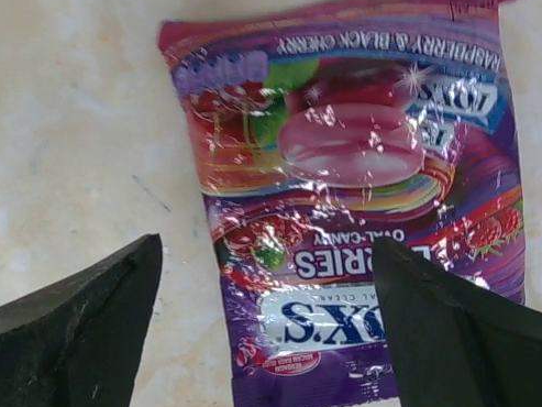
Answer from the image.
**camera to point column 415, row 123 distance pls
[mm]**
153 millimetres, roughly.

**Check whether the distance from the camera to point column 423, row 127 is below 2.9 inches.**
No.

